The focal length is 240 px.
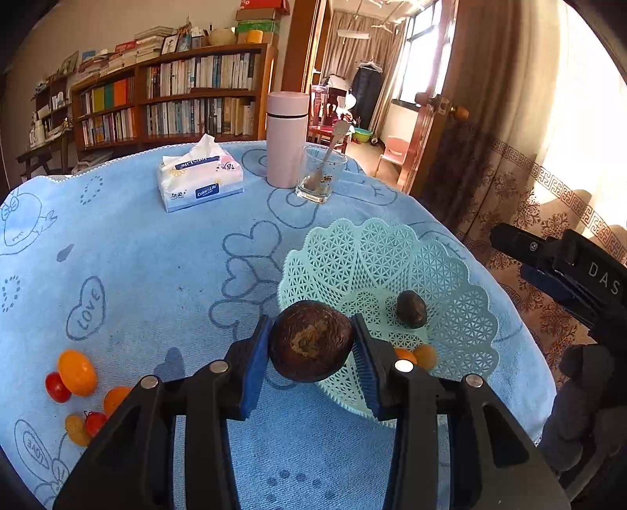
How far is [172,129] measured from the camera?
44.55 inches

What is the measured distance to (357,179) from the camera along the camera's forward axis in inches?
17.85

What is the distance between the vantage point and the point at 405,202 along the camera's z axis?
1.308ft

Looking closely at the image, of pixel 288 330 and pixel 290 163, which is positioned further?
pixel 290 163

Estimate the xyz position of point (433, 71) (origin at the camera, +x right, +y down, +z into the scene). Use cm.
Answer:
(76.1, -116.6, 101.8)

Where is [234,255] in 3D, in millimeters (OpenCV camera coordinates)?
(-87, -4, 264)

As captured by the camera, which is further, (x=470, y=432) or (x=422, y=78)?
(x=422, y=78)

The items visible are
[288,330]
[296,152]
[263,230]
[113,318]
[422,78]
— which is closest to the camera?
[288,330]

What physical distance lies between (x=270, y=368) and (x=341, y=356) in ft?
0.330

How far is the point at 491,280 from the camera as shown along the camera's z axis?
0.884ft

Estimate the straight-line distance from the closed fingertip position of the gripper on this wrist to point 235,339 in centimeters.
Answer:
9.9

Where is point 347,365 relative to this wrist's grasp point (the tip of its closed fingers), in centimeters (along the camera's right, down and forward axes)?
(3.2, 5.7, 6.2)

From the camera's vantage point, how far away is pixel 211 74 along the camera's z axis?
0.925 m

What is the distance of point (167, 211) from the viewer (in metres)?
0.297

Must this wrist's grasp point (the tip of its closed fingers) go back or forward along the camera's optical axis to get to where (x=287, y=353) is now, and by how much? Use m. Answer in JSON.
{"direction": "back", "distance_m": 0.029}

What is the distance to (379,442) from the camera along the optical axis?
0.476ft

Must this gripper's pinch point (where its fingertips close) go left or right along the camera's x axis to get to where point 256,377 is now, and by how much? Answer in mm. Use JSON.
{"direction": "left", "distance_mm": 20}

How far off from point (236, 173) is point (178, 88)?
122.9 centimetres

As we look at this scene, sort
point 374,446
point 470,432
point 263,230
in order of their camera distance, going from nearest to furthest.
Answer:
point 470,432 < point 374,446 < point 263,230

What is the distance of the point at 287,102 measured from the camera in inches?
11.50

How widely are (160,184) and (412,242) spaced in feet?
1.179

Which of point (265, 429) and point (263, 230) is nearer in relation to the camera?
point (265, 429)

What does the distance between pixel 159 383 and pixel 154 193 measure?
36.7 centimetres

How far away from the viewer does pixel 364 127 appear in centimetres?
411.9

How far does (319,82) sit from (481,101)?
4094 mm

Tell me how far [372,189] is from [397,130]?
381.0cm

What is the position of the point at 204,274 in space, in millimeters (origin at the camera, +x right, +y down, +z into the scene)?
(-113, 16, 239)
